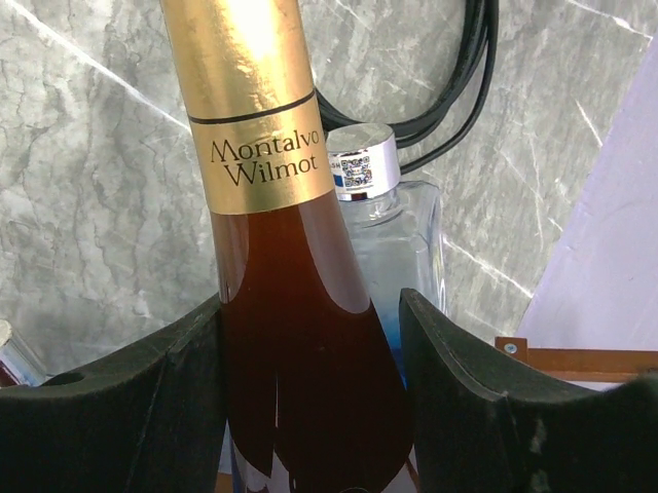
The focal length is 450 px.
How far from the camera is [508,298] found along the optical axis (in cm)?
40.6

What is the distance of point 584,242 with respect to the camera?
0.40 m

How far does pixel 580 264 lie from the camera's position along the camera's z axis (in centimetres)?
39.9

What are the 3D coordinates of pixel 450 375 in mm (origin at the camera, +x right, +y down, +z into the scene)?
(22, 23, 79)

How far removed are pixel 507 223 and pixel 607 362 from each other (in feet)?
0.45

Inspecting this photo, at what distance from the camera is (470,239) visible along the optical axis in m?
0.35

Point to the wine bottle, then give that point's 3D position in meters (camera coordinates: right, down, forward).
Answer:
(252, 124), at (-0.015, -0.024, 0.089)

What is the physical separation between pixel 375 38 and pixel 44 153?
0.17 meters

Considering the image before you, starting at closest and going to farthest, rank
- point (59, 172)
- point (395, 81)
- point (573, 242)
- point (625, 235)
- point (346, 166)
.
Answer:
1. point (346, 166)
2. point (59, 172)
3. point (395, 81)
4. point (625, 235)
5. point (573, 242)

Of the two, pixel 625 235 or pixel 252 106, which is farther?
pixel 625 235

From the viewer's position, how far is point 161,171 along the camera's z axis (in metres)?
0.22

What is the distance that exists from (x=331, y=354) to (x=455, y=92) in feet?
0.72

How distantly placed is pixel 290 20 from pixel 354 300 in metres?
0.06

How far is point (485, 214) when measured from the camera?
1.140ft

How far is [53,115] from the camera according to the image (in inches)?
7.45

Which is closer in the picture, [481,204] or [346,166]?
[346,166]

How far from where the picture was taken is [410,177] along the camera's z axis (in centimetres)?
29.4

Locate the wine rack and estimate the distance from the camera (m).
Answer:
(604, 359), 0.262 m

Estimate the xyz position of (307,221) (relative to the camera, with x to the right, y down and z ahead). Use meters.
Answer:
(-0.005, -0.006, 0.098)
